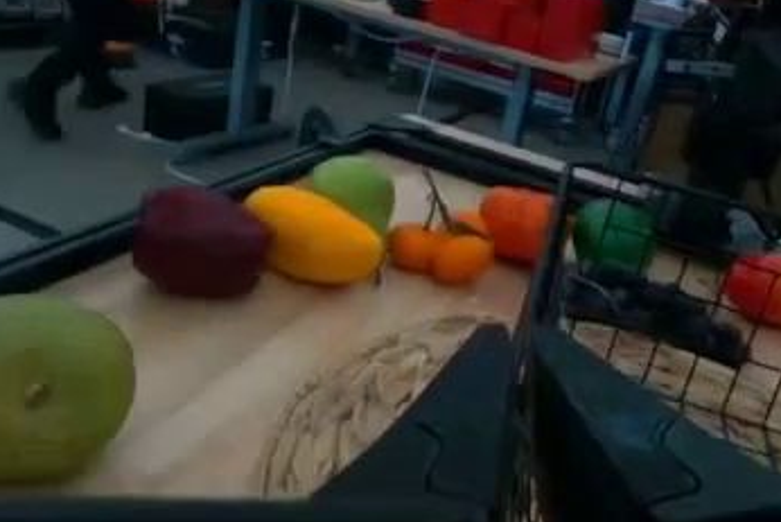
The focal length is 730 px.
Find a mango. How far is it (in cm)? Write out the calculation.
Pixel: (326, 251)
Endpoints: (291, 275), (329, 199)
Apparent size = sqrt((329 - 291)^2 + (275 - 199)^2) = 85 px
True size ≈ 5.8 cm
Distance = focal length * true size / apparent size = 730 * 5.8 / 85 = 49.8 cm
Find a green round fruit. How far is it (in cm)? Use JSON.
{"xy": [617, 249], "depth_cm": 57.9}
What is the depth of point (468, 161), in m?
0.799
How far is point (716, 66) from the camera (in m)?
0.553
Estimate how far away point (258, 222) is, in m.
0.468
